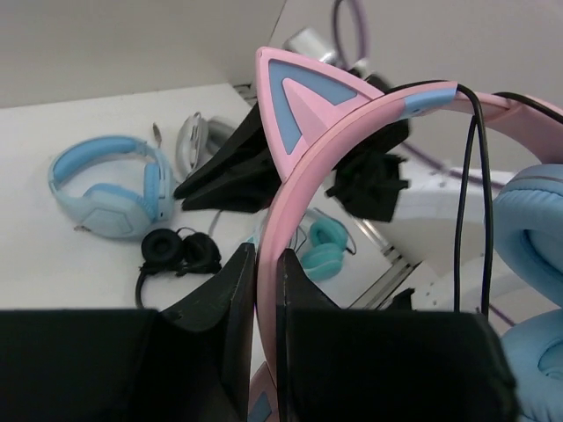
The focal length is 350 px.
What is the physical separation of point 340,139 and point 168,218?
0.54 meters

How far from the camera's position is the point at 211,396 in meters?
0.07

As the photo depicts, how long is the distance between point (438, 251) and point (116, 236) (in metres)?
0.72

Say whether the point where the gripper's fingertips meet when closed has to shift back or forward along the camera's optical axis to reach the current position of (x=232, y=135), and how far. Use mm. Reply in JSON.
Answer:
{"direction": "forward", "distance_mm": 158}

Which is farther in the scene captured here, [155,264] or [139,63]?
[139,63]

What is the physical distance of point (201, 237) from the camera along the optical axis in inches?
23.22

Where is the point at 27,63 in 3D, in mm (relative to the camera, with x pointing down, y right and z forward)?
(-271, -457, 616)

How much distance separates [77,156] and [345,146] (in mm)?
624

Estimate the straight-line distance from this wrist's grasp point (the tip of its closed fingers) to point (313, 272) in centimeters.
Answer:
54.0

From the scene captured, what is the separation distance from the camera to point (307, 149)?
13.1cm

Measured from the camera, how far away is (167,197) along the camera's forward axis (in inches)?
23.14

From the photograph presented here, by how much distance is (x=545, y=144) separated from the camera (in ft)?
0.49

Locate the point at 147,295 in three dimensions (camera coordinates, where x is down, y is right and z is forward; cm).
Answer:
(13.2, -21.7, 55.6)

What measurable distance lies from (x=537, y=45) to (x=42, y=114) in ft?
3.04

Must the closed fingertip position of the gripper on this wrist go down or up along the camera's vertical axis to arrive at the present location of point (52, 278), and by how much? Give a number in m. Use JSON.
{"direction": "down", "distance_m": 0.080}

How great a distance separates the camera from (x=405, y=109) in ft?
0.43

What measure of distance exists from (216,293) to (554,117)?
0.15 m

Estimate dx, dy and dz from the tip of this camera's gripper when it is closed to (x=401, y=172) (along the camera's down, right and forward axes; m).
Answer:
(-0.064, 0.143, 0.245)

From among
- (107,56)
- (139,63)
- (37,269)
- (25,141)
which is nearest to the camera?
(37,269)

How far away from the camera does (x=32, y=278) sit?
1.648 feet

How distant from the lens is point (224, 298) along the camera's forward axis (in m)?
0.09

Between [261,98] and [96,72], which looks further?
[96,72]

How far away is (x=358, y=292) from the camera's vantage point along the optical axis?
29.54 inches

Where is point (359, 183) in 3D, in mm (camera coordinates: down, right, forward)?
(-34, 85, 376)

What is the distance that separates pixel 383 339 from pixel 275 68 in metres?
0.12

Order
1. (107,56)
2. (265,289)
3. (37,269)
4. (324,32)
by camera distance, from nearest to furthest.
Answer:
(265,289)
(37,269)
(107,56)
(324,32)

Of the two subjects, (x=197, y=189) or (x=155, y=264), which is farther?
(x=155, y=264)
